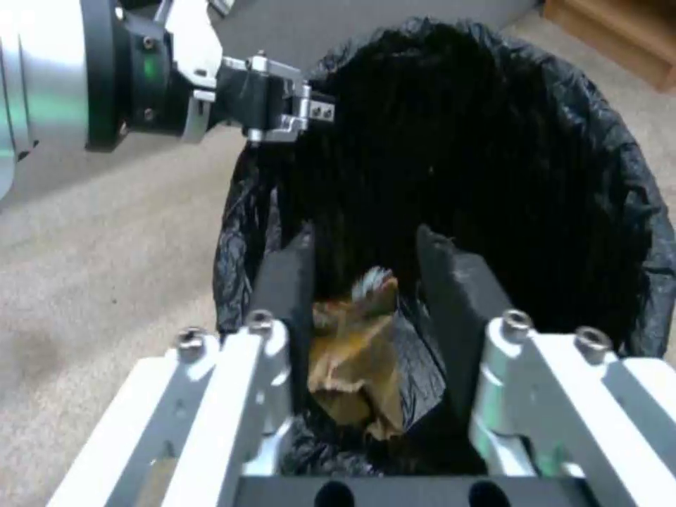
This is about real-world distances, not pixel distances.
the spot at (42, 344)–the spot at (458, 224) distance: 583 mm.
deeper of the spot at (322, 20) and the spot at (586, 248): The spot at (322, 20).
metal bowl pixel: Not visible.
